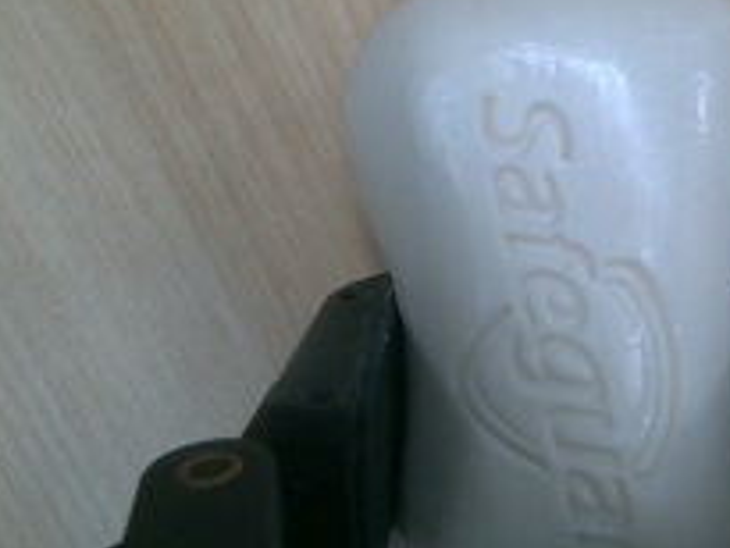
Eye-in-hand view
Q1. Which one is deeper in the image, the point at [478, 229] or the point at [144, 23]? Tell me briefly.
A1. the point at [144, 23]

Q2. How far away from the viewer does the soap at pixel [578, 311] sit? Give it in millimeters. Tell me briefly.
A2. I'd estimate 76 mm.

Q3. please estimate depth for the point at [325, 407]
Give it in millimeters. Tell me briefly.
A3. About 71 mm.

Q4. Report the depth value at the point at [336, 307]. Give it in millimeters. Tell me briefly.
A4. Around 90 mm.

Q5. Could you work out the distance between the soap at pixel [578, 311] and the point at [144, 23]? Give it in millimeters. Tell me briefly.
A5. roughly 80 mm

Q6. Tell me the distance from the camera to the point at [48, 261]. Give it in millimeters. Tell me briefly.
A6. 122 mm from the camera.

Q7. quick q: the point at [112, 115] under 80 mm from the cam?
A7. no

